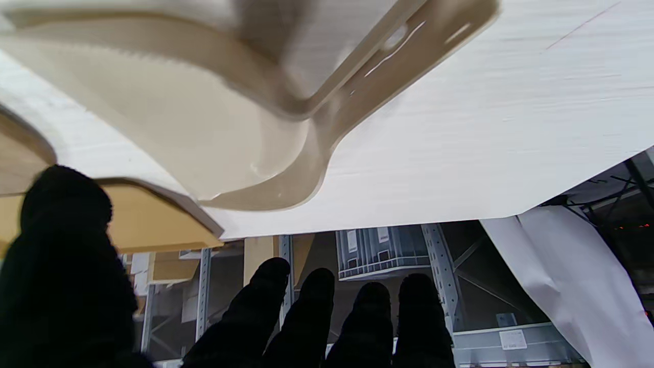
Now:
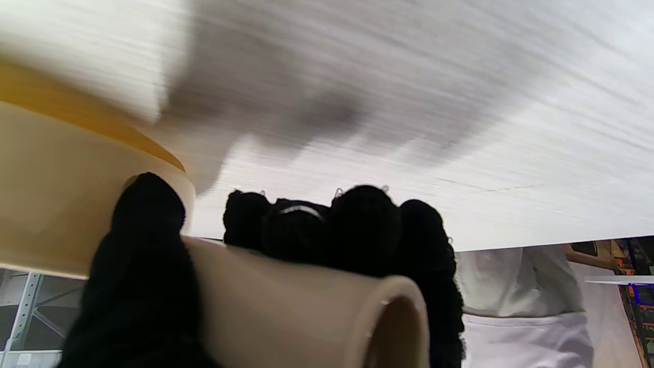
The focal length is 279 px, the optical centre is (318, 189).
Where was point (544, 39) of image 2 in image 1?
out of view
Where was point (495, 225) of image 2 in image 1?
[613, 94]
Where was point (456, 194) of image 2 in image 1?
[544, 54]
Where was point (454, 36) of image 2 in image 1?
out of view
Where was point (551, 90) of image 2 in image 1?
out of view
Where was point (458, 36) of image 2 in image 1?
out of view
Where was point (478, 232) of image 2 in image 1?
[601, 117]
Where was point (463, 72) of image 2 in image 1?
out of view
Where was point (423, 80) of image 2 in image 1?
out of view
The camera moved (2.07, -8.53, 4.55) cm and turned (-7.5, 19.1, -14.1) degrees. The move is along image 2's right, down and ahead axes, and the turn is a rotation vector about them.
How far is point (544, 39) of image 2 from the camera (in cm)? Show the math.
Match in image 1: out of view, so can't triangulate
Depth by eye ≈ 6.2 cm
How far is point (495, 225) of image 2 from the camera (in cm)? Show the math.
Match in image 1: (613, 94)
Lens distortion: too large to triangulate
Depth by eye ≈ 22.6 cm
